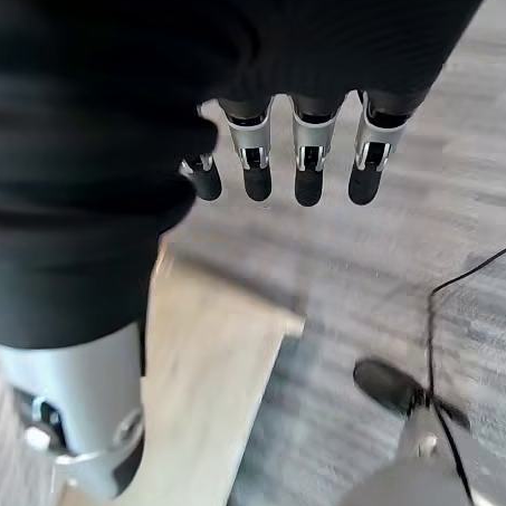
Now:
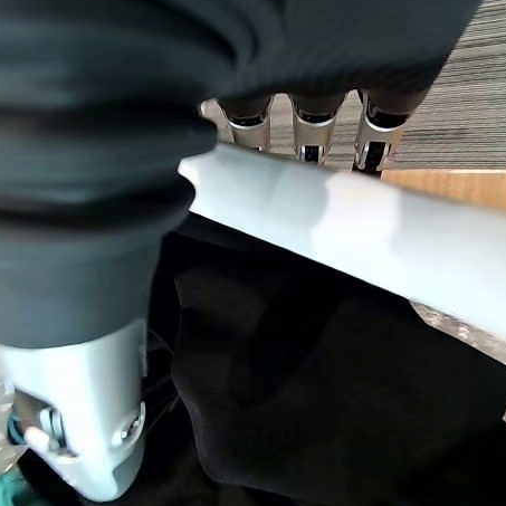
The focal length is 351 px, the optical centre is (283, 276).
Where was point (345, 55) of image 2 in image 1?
on the gripper
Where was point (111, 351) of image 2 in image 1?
on the gripper
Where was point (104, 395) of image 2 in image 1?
on the gripper
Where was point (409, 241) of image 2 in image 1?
out of view
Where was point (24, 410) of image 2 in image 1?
on the gripper
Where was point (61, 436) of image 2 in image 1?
on the gripper
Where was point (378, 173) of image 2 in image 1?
on the gripper
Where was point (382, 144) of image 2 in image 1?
on the gripper
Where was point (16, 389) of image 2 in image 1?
on the gripper
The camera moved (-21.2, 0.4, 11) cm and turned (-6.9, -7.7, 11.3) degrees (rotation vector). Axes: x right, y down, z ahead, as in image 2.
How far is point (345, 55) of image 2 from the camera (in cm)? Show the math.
In image 1: it moves with the camera, so can't triangulate
Estimated depth ≈ 6.4 cm
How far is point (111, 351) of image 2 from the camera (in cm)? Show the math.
In image 1: it moves with the camera, so can't triangulate
Estimated depth ≈ 6.0 cm
